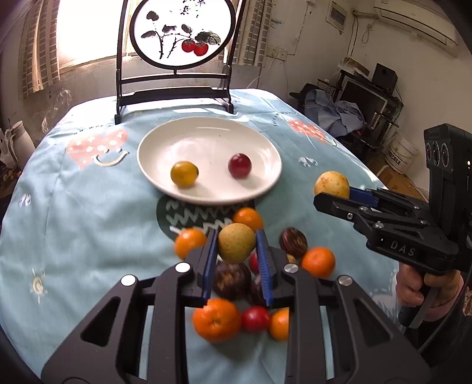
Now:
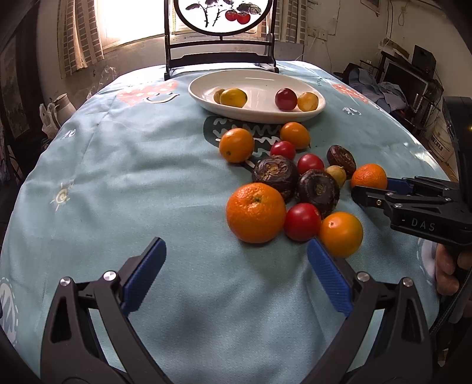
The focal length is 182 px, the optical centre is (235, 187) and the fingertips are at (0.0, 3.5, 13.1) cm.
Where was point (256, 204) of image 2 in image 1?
[217, 325]
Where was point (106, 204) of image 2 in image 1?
[85, 305]
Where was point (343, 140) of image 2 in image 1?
[297, 209]
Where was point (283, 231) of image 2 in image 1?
[241, 329]
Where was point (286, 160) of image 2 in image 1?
[239, 266]
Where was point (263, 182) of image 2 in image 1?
[219, 294]
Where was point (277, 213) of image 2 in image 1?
[235, 325]
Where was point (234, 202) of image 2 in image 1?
[199, 323]
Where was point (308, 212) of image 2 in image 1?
[259, 315]
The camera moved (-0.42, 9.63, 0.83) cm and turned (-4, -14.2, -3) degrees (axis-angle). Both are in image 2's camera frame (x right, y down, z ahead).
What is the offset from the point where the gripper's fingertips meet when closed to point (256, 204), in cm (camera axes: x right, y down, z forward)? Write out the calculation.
Same point in image 1: (217, 325)
Lens distortion: too large to triangulate
Depth by eye: about 12.1 cm
Right of the camera = (x - centre x) * depth / focal length = (256 - 235) * 12.1 / 182 = 1.4 cm
Down from the camera = (y - centre y) * depth / focal length = (204 - 187) * 12.1 / 182 = 1.1 cm
Offset = (right, down, depth) - fingertips = (1.4, 1.1, 12.1) - (0.0, 3.5, 13.1) = (1.4, -2.4, -1.0) cm
Is that point where the fingertips would close? no
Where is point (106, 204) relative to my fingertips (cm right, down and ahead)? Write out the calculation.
Same point in image 1: (85, 305)
Lens distortion: too large to triangulate
Depth by eye: about 15.4 cm
Right of the camera: about -13.5 cm
Down from the camera: about 1.8 cm
Offset = (right, down, depth) - fingertips = (-13.5, 1.8, 15.4) - (0.0, 3.5, 13.1) = (-13.5, -1.7, 2.3) cm
Is that point where the fingertips would close? no
